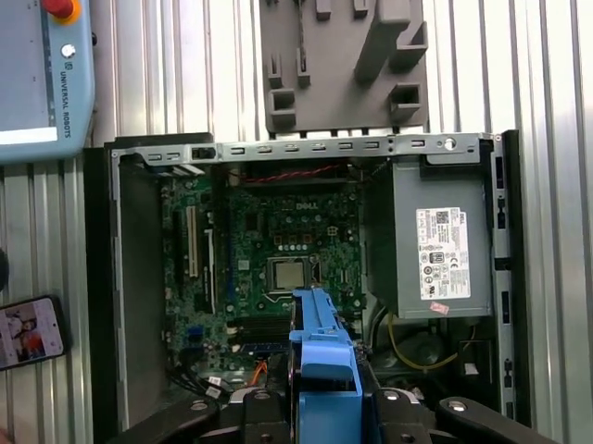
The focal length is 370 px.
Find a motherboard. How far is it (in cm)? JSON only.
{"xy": [242, 245], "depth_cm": 45.1}
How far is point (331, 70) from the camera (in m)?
0.46
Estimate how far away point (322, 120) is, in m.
0.46
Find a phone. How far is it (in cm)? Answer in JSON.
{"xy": [33, 337], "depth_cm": 45.7}
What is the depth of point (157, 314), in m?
0.42
